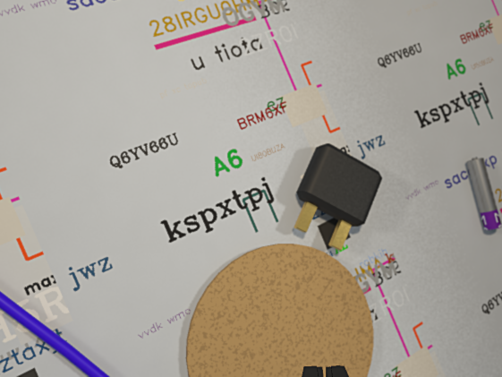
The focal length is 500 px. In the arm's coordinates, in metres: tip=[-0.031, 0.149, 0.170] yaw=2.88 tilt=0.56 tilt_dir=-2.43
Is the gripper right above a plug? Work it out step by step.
Plug: pixel (336, 191)
Going straight down, the gripper lands at: (228, 312)
Error right in the image ≈ 0.056 m
Error up in the image ≈ 0.059 m
Image right, in the arm's axes = (cos(yaw), sin(yaw)) = (cos(2.88), sin(2.88)) = (-0.966, 0.259)
Image up, in the arm's axes = (-sin(yaw), cos(yaw)) = (-0.259, -0.966)
Move = error right × image right + error up × image up = 0.056 × (-0.966, 0.259) + 0.059 × (-0.259, -0.966) = (-0.069, -0.042) m
Goal = tip + move = (-0.031, 0.149) + (-0.069, -0.042) = (-0.100, 0.107) m
Distance to move = √((-0.069)² + (-0.042)²) = 0.081 m
Lined up (within 0.02 m)? 0.081 ≥ 0.02, so no
